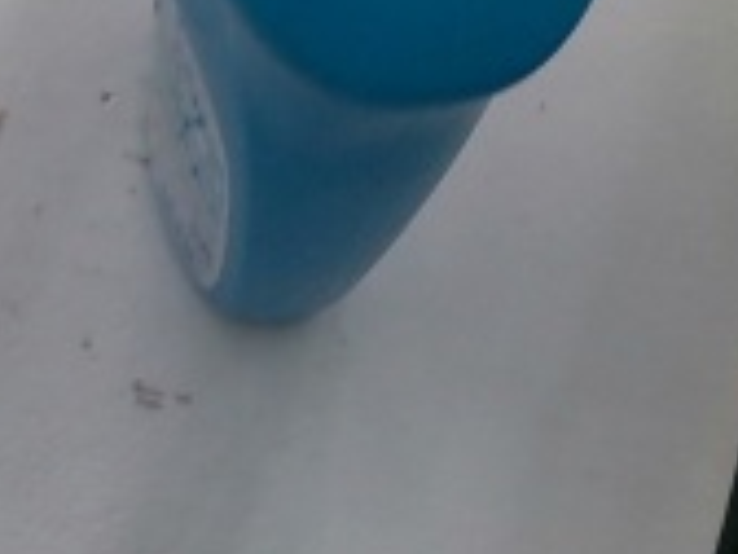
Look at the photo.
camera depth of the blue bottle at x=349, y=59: 4.4 in
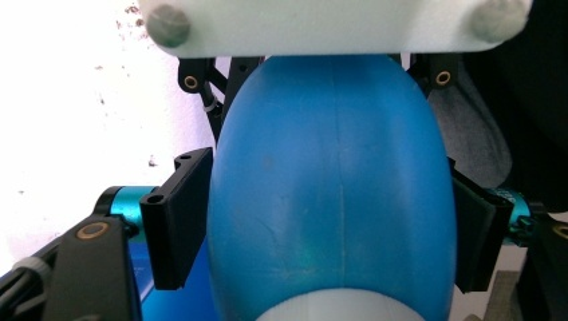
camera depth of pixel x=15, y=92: 11.0 in
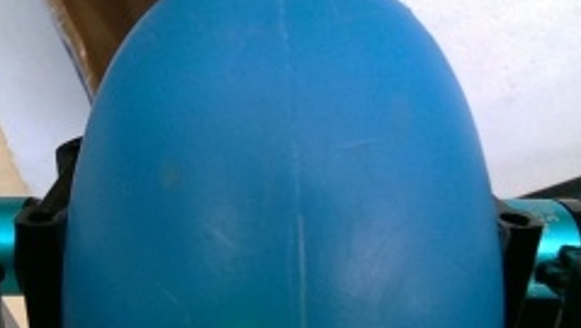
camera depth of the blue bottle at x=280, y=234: 2.6 in
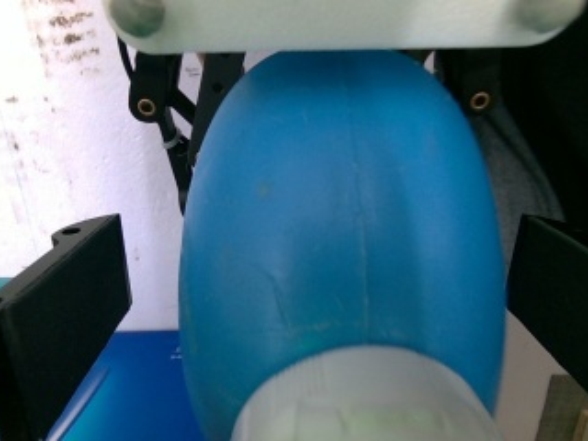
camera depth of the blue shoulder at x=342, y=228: 2.5 in
